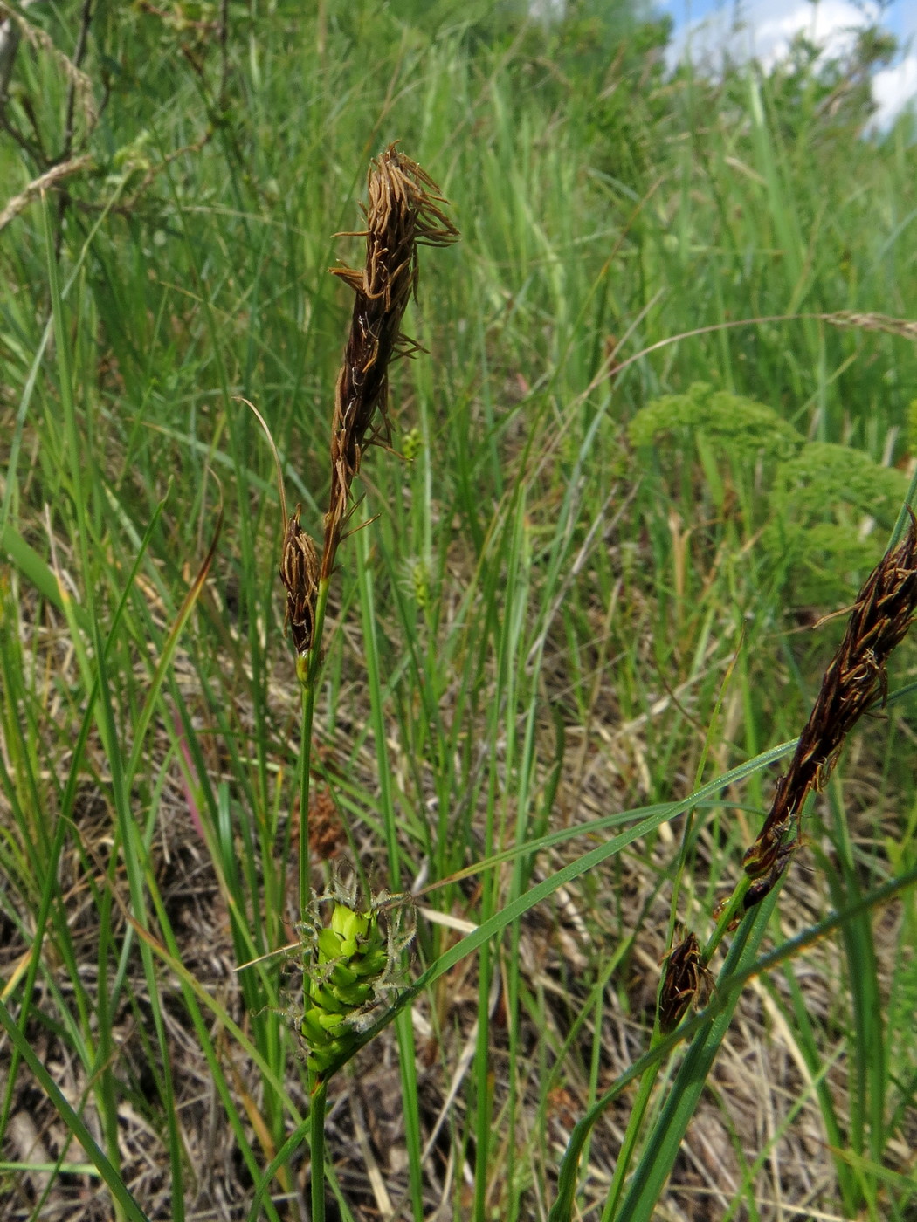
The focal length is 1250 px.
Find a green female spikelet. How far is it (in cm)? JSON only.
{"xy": [348, 968], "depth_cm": 11.5}
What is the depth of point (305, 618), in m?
0.115
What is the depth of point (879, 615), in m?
0.099
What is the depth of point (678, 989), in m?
0.114
